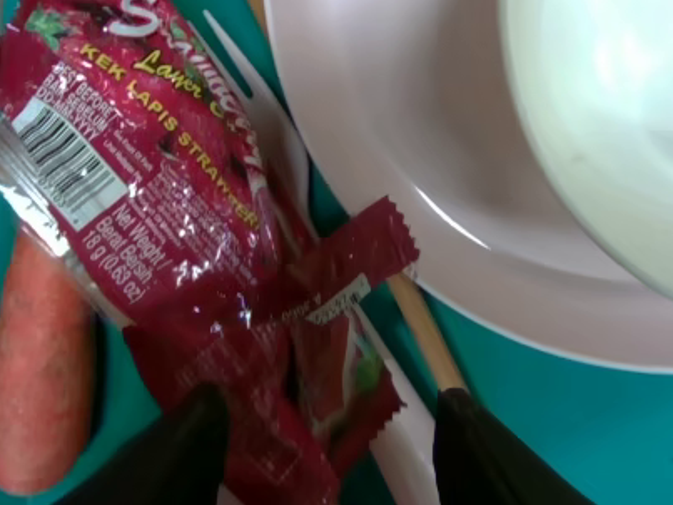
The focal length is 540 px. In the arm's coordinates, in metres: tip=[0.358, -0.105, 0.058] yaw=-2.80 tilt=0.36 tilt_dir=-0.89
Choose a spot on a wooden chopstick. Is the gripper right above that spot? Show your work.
Wooden chopstick: at (440, 367)
Spot straight below the gripper: (344, 347)
Error right in the image ≈ 0.023 m
Error up in the image ≈ -0.012 m
Image right, in the arm's axes = (cos(yaw), sin(yaw)) = (cos(-2.80), sin(-2.80)) = (-0.942, -0.335)
Image up, in the arm's axes = (-sin(yaw), cos(yaw)) = (0.335, -0.942)
Move = error right × image right + error up × image up = 0.023 × (-0.942, -0.335) + (-0.012) × (0.335, -0.942) = (-0.026, 0.004) m
New position = tip + move = (0.358, -0.105) + (-0.026, 0.004) = (0.332, -0.101) m
Distance to move = √((-0.026)² + 0.004²) = 0.026 m
Lined up (within 0.02 m)? 0.026 ≥ 0.02, so no
